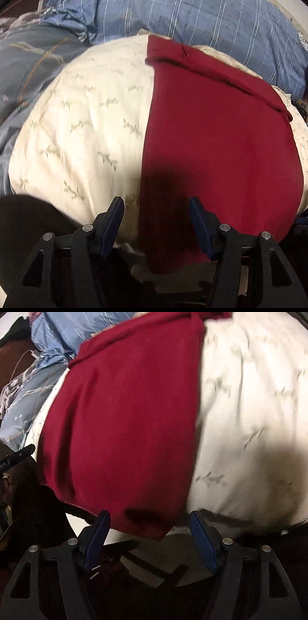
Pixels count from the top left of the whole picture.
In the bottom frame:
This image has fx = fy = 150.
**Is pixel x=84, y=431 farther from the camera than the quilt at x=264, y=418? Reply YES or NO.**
YES

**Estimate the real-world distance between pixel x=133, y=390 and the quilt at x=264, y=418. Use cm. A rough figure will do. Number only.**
12

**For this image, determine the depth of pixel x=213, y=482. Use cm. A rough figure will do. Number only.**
11

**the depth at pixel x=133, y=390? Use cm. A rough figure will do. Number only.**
14

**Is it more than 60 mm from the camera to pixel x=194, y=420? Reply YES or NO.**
YES

